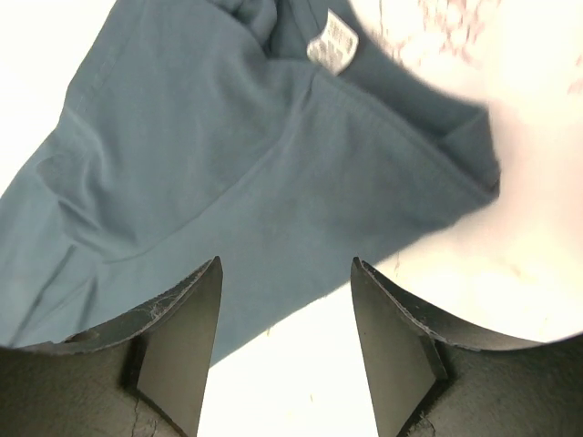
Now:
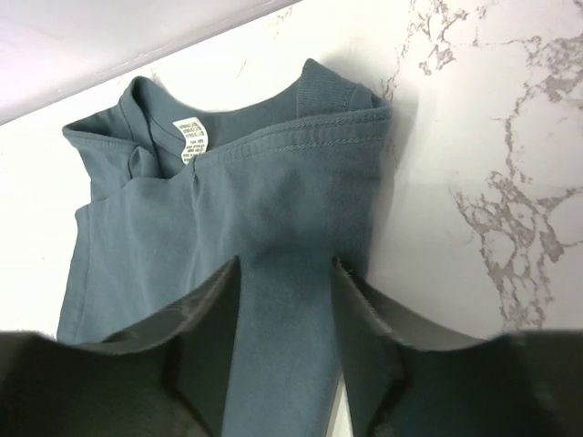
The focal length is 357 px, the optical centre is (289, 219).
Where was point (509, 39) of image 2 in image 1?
out of view
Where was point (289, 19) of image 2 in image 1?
out of view
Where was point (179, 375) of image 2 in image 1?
on the gripper
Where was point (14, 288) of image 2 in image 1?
out of view
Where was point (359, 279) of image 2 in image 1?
on the gripper
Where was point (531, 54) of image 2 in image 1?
out of view
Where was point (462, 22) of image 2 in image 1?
out of view
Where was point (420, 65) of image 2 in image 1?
out of view
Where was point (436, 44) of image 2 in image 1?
out of view
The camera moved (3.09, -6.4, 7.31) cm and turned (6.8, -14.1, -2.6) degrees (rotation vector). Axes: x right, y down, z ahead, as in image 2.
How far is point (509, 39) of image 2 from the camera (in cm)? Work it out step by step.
Match in image 1: out of view, so can't triangulate
Depth by eye ≈ 11.7 cm
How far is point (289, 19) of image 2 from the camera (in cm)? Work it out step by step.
Match in image 1: out of view, so can't triangulate
Depth by eye ≈ 17.8 cm
